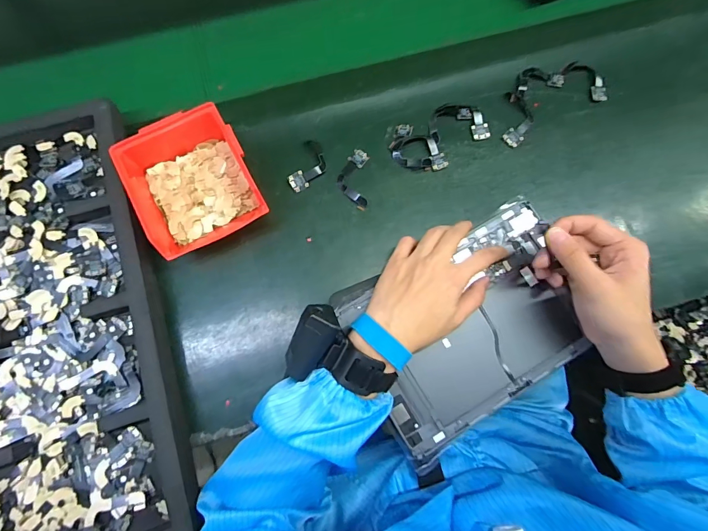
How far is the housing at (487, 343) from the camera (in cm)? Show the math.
Edges: (342, 326), (542, 220)
True size: about 23.8 cm
Size in pixels = sqrt((542 - 342)^2 + (326 - 220)^2) = 226 px
Focal length: about 380 px
Depth = focal length * true size / size in pixels = 380 * 23.8 / 226 = 40.0 cm
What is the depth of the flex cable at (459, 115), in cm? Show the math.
Edges: (428, 125), (488, 123)
True size: about 7.5 cm
Size in pixels = sqrt((488 - 428)^2 + (125 - 123)^2) = 60 px
Depth = focal length * true size / size in pixels = 380 * 7.5 / 60 = 47.5 cm
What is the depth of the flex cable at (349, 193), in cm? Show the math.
Edges: (359, 149), (358, 208)
True size: about 7.2 cm
Size in pixels = sqrt((359 - 358)^2 + (208 - 149)^2) = 59 px
Depth = focal length * true size / size in pixels = 380 * 7.2 / 59 = 46.4 cm
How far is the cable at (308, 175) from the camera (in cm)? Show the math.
Edges: (317, 141), (294, 192)
True size: about 6.7 cm
Size in pixels = sqrt((317 - 294)^2 + (192 - 141)^2) = 56 px
Depth = focal length * true size / size in pixels = 380 * 6.7 / 56 = 45.5 cm
